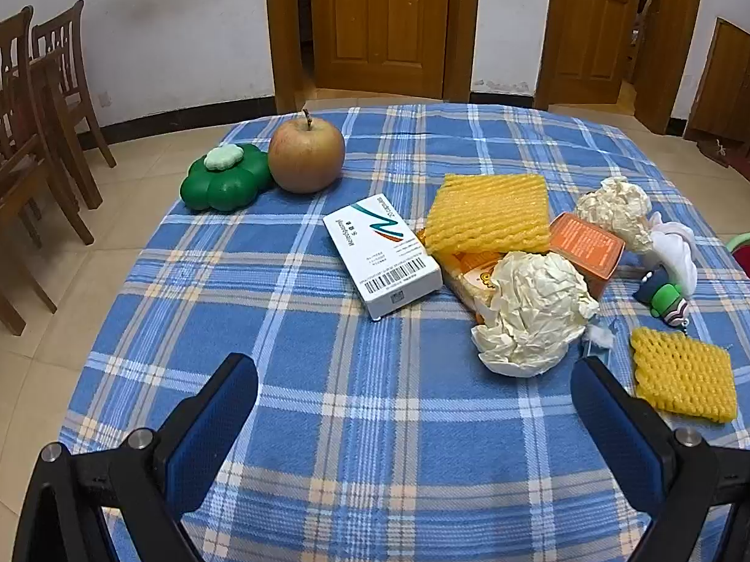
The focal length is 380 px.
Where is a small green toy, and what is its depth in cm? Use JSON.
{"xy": [668, 301], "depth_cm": 22.1}
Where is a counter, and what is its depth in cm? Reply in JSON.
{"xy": [360, 427], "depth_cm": 17.3}
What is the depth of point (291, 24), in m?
1.586
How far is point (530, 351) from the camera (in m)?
0.177
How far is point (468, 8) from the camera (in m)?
1.502
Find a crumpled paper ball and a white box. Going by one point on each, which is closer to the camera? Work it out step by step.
Crumpled paper ball: pixel (535, 313), depth ≈ 17.5 cm
White box: pixel (382, 256), depth ≈ 23.5 cm
Depths: 17.5 < 23.5
Closer to the camera: crumpled paper ball
